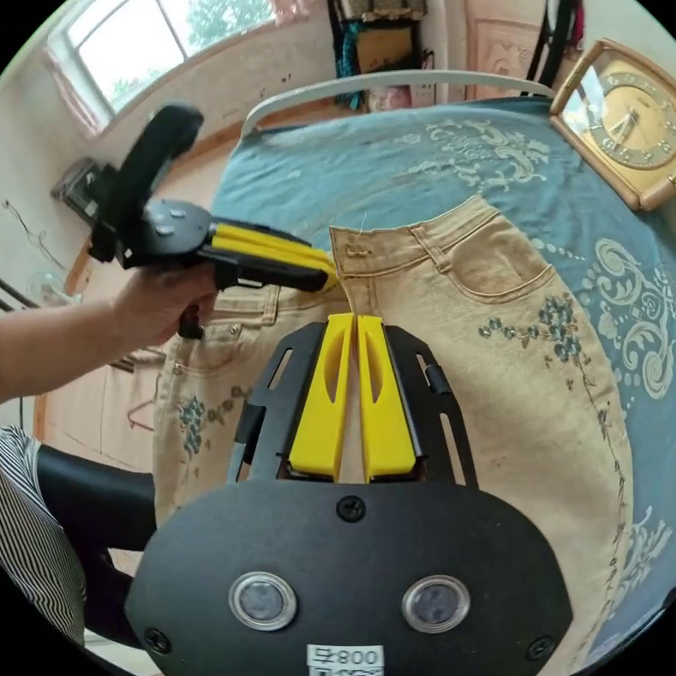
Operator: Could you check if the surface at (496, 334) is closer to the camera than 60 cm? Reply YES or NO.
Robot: YES
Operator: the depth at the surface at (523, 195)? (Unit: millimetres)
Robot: Maybe 322 mm.
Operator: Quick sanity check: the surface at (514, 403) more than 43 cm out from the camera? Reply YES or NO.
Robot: NO
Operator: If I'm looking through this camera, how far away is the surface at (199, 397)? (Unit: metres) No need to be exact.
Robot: Somewhere near 0.30 m.
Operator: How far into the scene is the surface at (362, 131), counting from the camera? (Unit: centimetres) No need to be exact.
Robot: 49 cm.
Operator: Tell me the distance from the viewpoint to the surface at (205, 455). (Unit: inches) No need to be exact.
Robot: Approximately 10 in.
